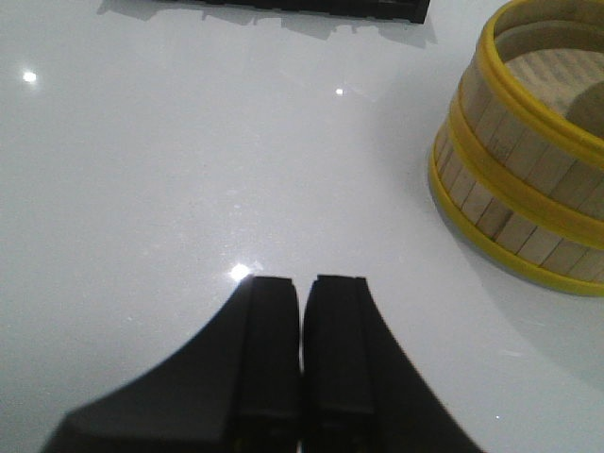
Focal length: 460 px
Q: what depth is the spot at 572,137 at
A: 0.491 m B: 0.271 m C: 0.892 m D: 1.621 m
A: B
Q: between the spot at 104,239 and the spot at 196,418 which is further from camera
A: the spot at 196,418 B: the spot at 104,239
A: B
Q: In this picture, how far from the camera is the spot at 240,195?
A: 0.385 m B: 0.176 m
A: A
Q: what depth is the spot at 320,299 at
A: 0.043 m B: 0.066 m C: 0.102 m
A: C
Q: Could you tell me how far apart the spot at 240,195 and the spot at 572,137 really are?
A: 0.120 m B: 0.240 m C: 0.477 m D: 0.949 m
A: B
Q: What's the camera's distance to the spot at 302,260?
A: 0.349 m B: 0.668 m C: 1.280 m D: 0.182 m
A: A
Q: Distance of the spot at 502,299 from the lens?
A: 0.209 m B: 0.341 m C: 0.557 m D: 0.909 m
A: B
